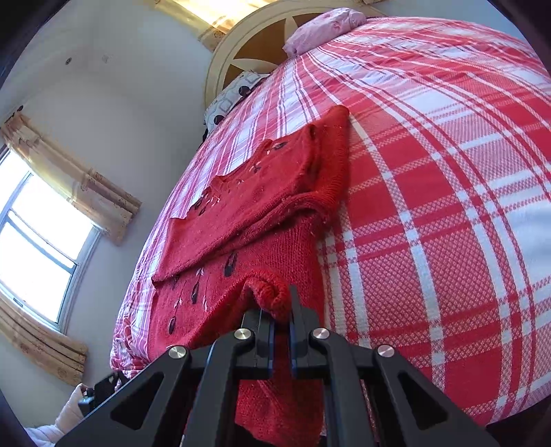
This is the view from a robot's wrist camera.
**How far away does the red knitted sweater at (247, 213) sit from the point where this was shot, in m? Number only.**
0.208

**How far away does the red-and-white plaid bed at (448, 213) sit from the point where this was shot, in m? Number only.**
0.094

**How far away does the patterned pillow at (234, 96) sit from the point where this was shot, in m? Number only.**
1.209

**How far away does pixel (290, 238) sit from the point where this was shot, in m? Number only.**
0.162

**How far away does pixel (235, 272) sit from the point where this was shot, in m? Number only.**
0.201

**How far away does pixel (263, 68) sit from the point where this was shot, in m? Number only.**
1.337

